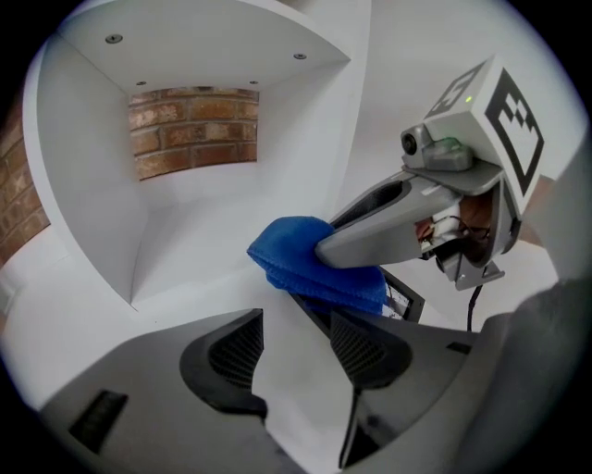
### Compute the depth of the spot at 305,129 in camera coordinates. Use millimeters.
It's about 177 millimeters away.

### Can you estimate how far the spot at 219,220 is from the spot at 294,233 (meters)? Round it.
Somewhere around 0.16 meters.

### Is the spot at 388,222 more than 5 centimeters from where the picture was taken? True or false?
True.

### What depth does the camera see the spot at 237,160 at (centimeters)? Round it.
Estimated at 35 centimeters.

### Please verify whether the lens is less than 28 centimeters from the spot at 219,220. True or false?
True.

